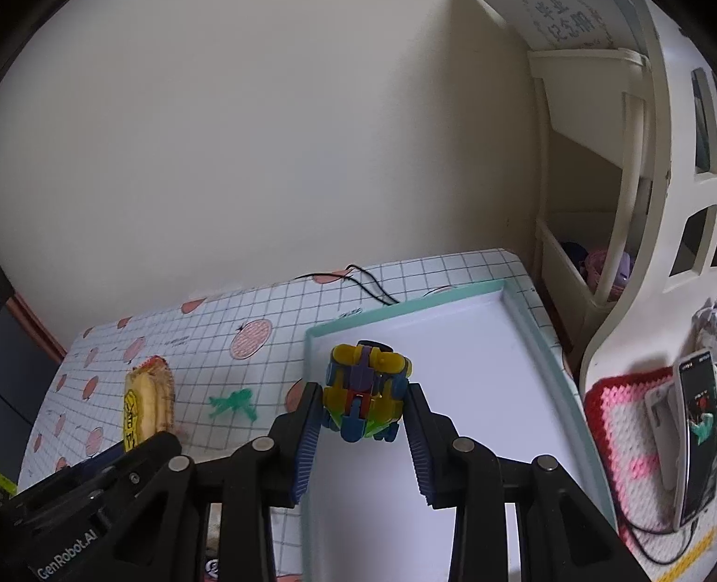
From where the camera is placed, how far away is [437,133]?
35.3 centimetres

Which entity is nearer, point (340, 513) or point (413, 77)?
point (340, 513)

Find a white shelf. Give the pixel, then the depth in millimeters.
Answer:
[588, 181], 332 millimeters

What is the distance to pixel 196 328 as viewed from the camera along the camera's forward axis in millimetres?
432

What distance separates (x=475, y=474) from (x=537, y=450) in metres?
0.183

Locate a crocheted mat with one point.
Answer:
(630, 434)

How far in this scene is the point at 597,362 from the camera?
0.191 meters

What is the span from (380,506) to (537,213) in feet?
1.551

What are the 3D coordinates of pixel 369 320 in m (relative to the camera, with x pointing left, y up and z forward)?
(-0.012, -0.033, 0.312)

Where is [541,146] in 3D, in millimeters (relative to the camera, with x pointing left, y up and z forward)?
(-266, 220, 321)

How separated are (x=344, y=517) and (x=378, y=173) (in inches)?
16.72

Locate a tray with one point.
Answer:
[548, 345]

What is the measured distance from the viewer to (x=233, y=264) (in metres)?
0.528

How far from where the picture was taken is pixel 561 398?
7.40 inches

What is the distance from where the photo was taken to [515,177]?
375mm

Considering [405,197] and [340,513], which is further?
[405,197]

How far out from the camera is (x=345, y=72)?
1.003 feet

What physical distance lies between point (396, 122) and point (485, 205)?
0.621ft

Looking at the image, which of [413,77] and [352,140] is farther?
[352,140]

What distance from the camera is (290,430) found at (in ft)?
0.273
